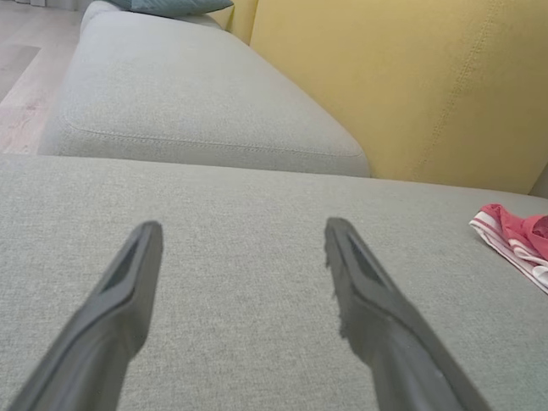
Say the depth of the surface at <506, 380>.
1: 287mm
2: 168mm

1

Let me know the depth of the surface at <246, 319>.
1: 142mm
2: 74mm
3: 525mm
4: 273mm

4

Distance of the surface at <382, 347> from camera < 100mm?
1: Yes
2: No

1

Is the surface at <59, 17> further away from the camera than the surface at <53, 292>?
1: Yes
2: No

1

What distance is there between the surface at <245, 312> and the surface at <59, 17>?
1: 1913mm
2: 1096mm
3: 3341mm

3

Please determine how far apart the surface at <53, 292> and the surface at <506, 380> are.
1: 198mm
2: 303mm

2

